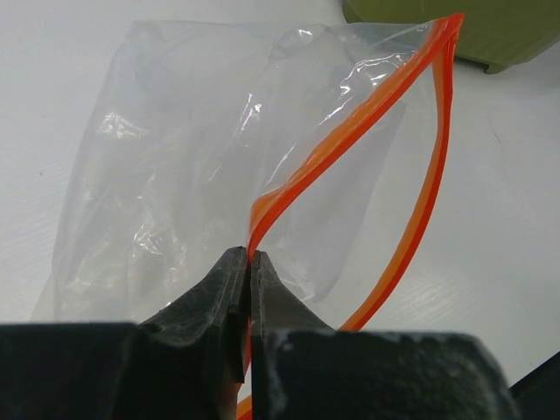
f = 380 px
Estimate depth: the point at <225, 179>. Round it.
About 34 centimeters from the camera.
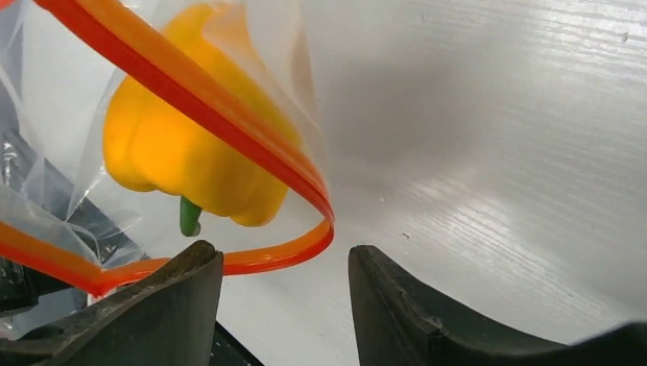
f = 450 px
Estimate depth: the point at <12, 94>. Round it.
About 57 centimeters from the camera.
